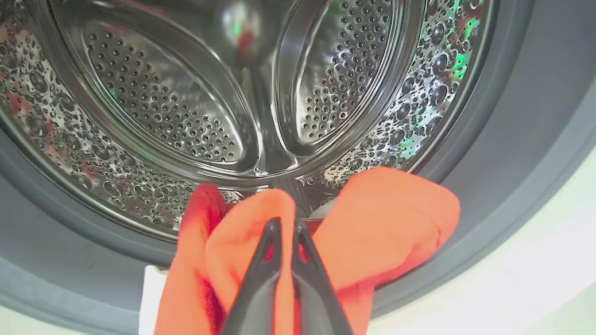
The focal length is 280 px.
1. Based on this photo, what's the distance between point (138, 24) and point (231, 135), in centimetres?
approx 19.0 centimetres
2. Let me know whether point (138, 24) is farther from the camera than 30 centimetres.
Yes
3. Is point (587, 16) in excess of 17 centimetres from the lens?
No
